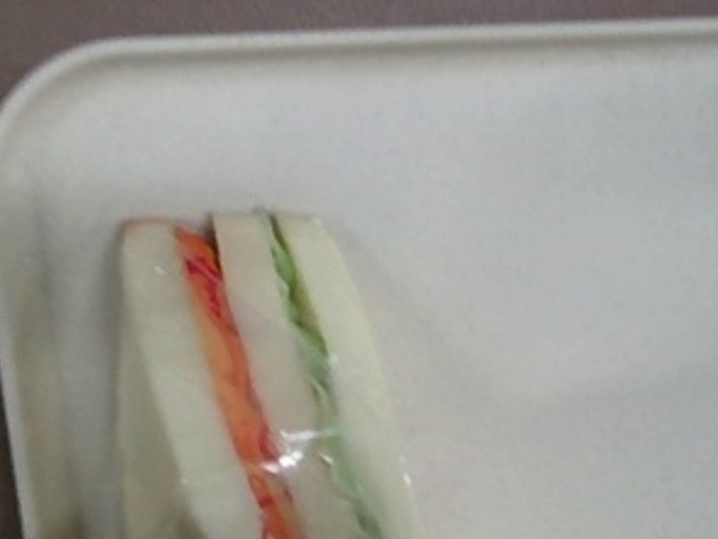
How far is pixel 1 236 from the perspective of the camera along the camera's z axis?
0.710 ft

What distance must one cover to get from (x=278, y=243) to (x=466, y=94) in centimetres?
6.0

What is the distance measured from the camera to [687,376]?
25.8 cm

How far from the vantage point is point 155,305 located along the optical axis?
0.686ft

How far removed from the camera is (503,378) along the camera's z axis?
24.7cm

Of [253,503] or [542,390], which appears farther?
[542,390]

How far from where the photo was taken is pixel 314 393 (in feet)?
0.654

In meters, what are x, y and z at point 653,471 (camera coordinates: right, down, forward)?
(0.082, 0.056, 0.259)

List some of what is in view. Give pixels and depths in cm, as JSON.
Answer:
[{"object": "sandwich", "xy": [270, 523], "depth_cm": 17.7}]

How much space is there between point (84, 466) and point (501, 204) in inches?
4.74

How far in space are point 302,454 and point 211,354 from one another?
0.030 meters

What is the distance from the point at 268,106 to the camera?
0.742ft

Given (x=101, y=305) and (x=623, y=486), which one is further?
(x=623, y=486)

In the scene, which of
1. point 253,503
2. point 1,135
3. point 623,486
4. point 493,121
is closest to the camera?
point 253,503

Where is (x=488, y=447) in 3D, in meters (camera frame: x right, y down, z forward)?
(0.034, 0.047, 0.248)

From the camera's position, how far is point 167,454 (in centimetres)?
18.7

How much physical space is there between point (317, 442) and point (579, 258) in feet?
0.309

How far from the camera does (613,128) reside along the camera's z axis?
24.4 centimetres
